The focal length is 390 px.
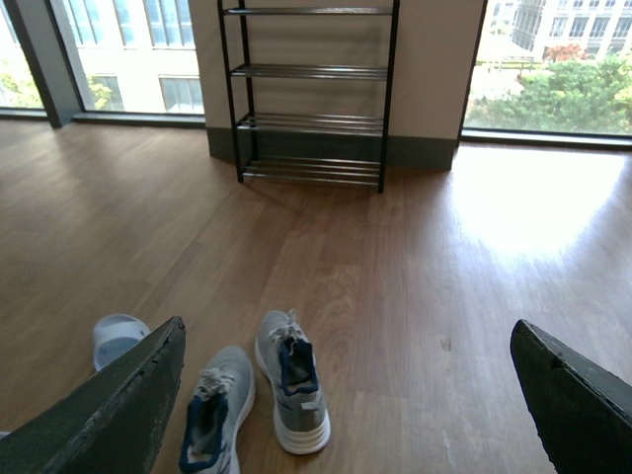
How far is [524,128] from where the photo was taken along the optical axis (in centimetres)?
173.7

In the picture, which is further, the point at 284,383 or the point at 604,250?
the point at 604,250

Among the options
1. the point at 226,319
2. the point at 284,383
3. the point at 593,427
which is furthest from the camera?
the point at 226,319

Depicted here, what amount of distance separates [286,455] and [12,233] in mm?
994

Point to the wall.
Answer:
(434, 69)

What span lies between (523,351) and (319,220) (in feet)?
3.528

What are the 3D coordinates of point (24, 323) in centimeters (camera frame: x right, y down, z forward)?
(-60.2, 16.9, 80.2)

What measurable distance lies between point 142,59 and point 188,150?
0.611 m

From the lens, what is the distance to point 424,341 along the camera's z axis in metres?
0.763

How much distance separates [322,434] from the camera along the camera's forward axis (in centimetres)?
57.6

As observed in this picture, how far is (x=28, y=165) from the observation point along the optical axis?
4.815 ft

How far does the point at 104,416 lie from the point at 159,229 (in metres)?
1.108

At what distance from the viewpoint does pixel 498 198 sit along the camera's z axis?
1.299 metres

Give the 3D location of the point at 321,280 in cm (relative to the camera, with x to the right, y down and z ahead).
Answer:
(1.2, 9.1, 91.6)

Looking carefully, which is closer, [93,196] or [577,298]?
[577,298]

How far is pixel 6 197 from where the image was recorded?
1244 millimetres

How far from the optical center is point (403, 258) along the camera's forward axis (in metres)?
1.001

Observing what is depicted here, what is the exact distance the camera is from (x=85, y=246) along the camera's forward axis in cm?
102.1
